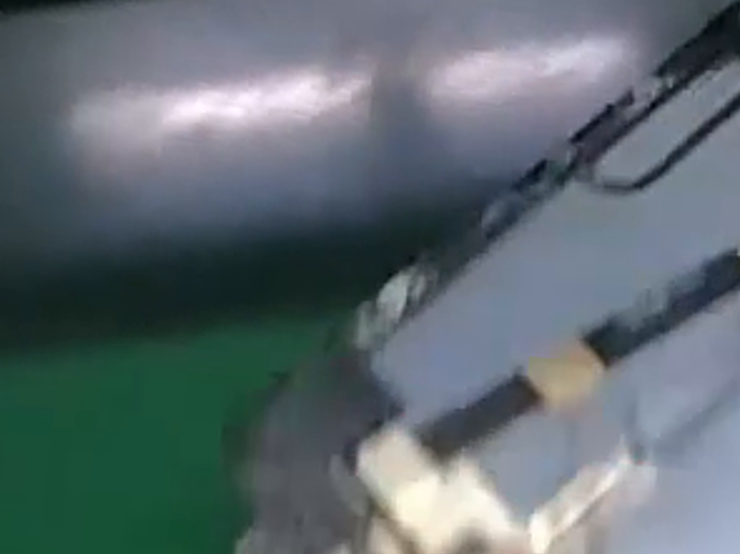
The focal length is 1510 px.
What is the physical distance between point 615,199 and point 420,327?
2.50 inches

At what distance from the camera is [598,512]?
36.0cm

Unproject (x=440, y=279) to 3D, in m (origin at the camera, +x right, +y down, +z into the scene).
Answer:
(0.019, 0.001, 0.412)

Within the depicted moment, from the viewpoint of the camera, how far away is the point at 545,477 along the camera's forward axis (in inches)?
14.55

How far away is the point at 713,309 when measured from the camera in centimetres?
37.7

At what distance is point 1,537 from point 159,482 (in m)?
0.057

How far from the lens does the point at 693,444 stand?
36.1 centimetres

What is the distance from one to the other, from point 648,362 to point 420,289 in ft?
0.223

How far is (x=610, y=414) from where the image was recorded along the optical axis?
0.373 metres

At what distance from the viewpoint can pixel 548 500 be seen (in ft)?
1.197

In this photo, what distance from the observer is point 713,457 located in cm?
35.8

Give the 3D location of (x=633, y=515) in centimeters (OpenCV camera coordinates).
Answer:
(6.3, 5.7, 35.7)

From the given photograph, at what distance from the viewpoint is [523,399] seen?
38.6 cm

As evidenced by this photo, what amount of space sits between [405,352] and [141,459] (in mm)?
180

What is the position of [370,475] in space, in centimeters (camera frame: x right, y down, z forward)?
(0.0, 5.1, 38.7)

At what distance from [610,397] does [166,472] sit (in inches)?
8.84

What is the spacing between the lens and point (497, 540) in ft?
1.189
